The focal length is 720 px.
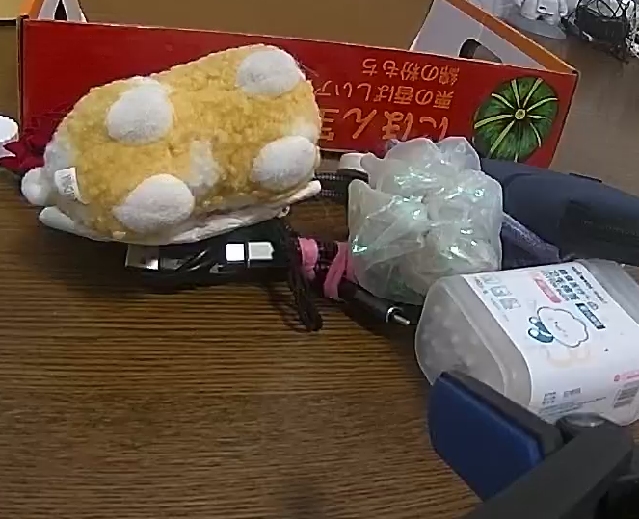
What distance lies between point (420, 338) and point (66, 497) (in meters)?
0.132

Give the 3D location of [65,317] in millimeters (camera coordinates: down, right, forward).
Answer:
(22, -94, 255)

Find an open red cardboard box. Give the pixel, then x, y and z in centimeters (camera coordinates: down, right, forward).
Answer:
(398, 100), at (-8.8, 4.6, 39.6)

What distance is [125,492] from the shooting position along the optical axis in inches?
7.75

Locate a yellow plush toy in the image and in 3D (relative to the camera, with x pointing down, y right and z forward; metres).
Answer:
(187,145), at (-0.038, -0.043, 0.234)

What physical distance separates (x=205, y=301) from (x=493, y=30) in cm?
34.5

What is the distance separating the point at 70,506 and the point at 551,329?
160 mm

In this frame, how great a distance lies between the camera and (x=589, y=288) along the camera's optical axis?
0.256m

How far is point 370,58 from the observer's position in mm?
377

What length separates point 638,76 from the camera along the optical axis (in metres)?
0.790

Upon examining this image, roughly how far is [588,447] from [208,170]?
0.569ft

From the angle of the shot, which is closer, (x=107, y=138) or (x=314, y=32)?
(x=107, y=138)

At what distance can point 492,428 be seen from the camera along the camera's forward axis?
120 mm

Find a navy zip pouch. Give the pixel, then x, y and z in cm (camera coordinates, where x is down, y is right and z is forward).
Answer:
[592, 213], at (-1.6, 10.8, 27.0)

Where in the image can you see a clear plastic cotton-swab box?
(553, 338)

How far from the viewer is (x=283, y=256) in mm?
284

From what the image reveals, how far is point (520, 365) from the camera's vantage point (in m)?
0.220

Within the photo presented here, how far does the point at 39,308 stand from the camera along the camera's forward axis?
25.5 centimetres

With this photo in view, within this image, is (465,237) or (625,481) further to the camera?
(465,237)

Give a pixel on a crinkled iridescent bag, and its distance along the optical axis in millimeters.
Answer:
(428,218), 260 millimeters

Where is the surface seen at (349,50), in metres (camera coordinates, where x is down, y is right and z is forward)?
(-0.110, 0.018, 0.370)
